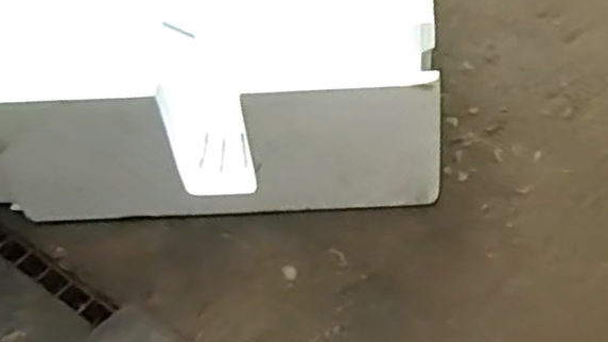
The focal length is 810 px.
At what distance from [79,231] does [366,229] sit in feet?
1.284

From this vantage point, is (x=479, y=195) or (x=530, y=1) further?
(x=530, y=1)

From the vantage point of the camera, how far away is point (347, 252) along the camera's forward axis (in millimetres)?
1050

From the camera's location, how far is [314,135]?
0.994 m

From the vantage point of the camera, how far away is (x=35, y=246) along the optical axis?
1.143 m

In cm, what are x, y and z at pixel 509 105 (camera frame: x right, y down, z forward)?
(31.7, -10.0, 121.2)

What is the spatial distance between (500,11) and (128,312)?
2.692 feet

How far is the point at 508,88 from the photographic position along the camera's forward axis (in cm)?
124.0

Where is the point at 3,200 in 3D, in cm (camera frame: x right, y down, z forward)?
(-39.9, 3.8, 115.4)

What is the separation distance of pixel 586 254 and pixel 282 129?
1.352ft

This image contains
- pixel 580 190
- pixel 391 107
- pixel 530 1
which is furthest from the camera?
pixel 530 1

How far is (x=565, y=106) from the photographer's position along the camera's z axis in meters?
1.192

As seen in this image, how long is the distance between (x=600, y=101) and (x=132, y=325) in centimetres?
73.6

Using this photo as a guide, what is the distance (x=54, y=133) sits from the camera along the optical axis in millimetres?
1089

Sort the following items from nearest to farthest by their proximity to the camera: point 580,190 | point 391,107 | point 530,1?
point 391,107 < point 580,190 < point 530,1

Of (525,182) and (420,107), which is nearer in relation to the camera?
(420,107)

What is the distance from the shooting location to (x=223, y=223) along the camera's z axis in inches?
44.02

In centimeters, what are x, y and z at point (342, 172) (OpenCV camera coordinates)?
(5.0, 0.2, 103.7)

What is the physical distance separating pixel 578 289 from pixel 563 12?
2.014ft

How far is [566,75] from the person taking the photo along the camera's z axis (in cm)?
124.2

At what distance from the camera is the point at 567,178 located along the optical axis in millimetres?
1080

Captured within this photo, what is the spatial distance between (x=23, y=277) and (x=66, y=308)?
0.083 meters

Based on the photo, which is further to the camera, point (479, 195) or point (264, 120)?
point (479, 195)
